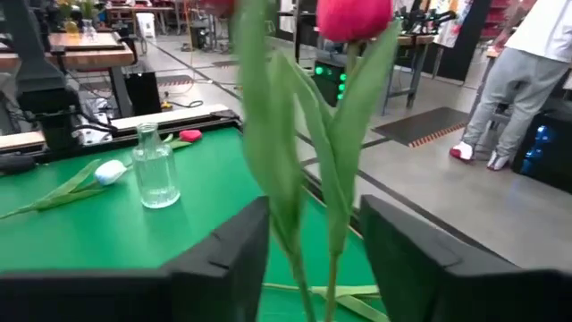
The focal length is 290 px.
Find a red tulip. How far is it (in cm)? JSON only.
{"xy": [352, 19], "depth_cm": 12.1}
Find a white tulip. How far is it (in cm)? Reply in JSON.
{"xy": [112, 169], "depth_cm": 49.2}
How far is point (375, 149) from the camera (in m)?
2.512
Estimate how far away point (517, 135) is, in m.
2.180
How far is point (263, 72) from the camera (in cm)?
11.2
